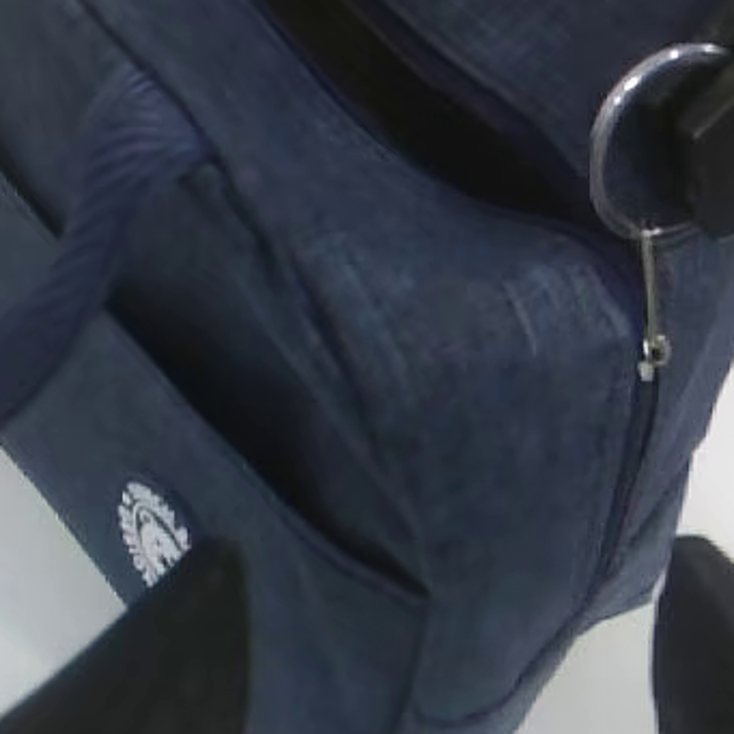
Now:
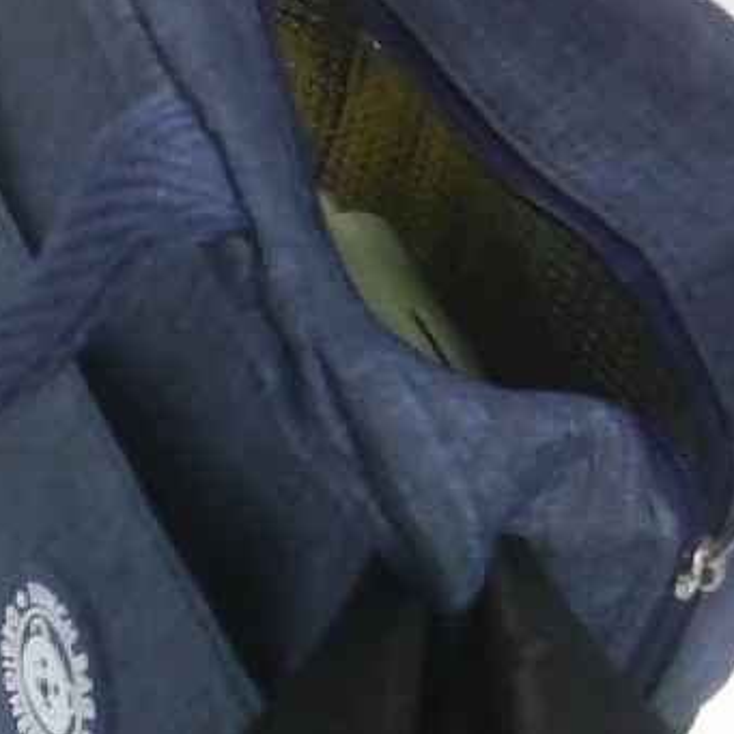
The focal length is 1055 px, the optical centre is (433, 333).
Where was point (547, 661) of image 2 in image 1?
on the gripper
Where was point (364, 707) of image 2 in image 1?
on the gripper
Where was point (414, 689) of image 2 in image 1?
on the gripper
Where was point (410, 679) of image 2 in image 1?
on the gripper
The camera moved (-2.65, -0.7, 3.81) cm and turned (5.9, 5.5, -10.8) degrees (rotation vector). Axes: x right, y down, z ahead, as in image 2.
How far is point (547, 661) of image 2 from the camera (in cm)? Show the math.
In image 1: it moves with the camera, so can't triangulate
Depth by eye ≈ 8.8 cm
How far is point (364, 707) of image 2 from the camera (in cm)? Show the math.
In image 1: it moves with the camera, so can't triangulate
Depth by eye ≈ 8.2 cm
